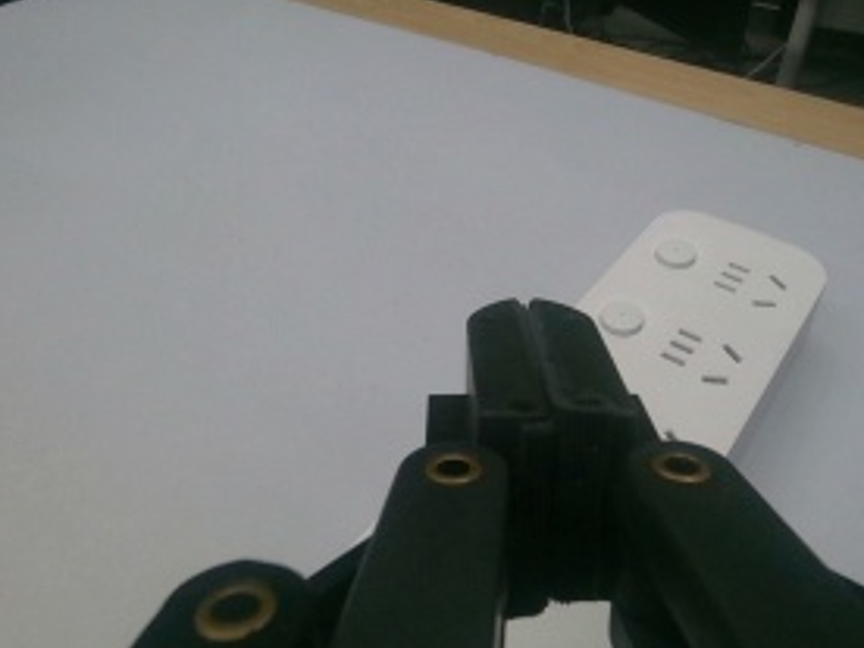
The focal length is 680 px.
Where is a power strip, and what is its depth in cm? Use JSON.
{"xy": [702, 302], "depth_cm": 24.3}
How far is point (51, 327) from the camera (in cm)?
28.5
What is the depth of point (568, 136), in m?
0.390
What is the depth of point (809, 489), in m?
0.222
